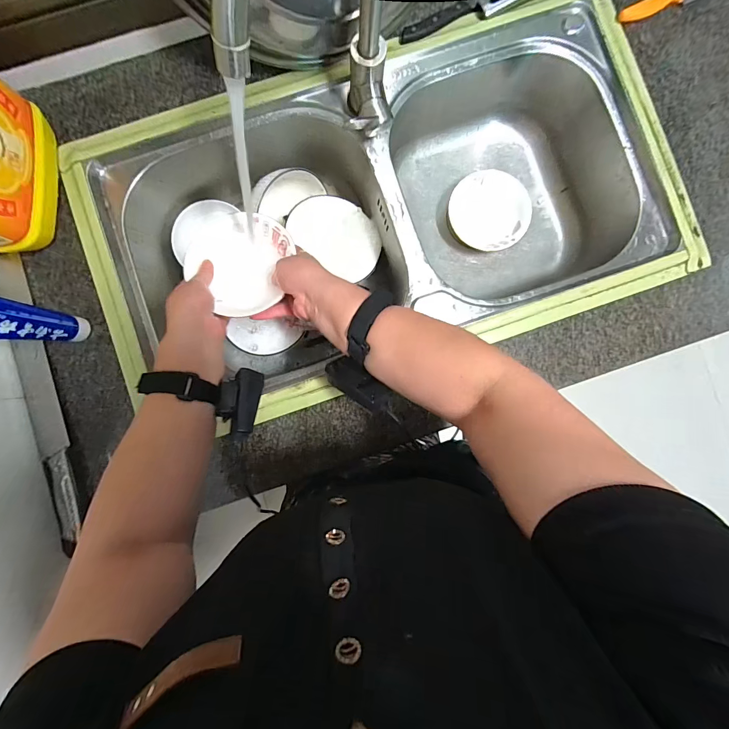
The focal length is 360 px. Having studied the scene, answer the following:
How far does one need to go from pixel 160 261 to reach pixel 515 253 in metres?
0.60

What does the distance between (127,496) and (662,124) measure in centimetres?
76.0

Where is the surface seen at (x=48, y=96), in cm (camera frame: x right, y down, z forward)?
(-43.2, -36.7, 46.2)

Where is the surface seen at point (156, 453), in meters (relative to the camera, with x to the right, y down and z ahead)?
(-0.180, 0.076, 0.311)

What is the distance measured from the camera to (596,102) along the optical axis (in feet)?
1.65

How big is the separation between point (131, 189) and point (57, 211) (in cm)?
9.5

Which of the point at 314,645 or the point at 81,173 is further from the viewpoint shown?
the point at 81,173

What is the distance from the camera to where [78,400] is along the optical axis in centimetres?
45.9

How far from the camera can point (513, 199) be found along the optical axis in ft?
2.00

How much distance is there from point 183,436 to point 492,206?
59.1 centimetres

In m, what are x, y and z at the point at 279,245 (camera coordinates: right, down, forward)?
(-0.112, -0.157, 0.462)

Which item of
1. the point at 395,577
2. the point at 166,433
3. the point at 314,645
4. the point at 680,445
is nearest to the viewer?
the point at 314,645

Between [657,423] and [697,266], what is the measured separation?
130.3cm

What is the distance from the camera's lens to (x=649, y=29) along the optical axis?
0.48 meters

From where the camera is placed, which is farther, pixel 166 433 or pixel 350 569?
pixel 166 433

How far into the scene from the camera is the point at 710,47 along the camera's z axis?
49.1 centimetres

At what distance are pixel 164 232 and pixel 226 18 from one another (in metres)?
0.42

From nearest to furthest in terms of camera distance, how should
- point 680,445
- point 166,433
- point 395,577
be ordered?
point 395,577, point 166,433, point 680,445

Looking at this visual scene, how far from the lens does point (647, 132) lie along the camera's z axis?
483 millimetres

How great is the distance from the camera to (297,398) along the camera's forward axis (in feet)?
1.53

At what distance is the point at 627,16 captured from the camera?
1.574 ft

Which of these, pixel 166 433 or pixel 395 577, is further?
pixel 166 433

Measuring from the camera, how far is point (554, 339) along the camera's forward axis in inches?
19.02
